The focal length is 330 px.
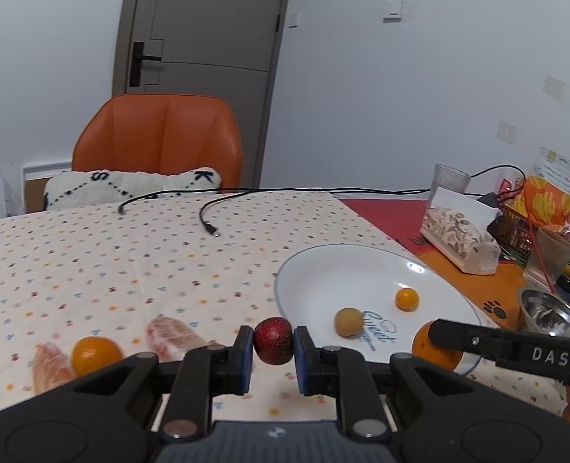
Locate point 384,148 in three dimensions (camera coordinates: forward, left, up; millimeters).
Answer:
(1112, -358, 303)

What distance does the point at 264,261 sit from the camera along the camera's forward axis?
38.1 cm

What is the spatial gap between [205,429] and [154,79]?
5.530 feet

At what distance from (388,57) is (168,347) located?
46.59 inches

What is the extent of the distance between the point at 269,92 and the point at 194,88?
440 millimetres

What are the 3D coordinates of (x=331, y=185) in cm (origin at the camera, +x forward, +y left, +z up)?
(138.1, -20.2, 20.0)

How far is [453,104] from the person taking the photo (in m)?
0.837

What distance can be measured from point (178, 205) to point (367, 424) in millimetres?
481

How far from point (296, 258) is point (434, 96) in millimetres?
871

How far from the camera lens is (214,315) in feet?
0.923

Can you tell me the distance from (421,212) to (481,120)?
38.6 centimetres

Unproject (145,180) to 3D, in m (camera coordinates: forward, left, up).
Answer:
(0.744, 0.343, 0.131)

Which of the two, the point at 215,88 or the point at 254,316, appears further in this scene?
the point at 215,88

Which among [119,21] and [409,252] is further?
[119,21]

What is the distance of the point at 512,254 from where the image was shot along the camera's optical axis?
58.5 cm

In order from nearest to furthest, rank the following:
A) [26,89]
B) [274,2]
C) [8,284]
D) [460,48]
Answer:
[8,284], [460,48], [26,89], [274,2]

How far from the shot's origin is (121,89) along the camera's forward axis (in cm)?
133.6

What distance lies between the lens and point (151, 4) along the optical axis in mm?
1195

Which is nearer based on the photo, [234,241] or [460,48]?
[234,241]

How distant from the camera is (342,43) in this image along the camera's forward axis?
121.5 cm

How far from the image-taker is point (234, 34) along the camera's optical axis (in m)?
1.481

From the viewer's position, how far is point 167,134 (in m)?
0.835

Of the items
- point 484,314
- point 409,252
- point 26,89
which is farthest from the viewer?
point 26,89
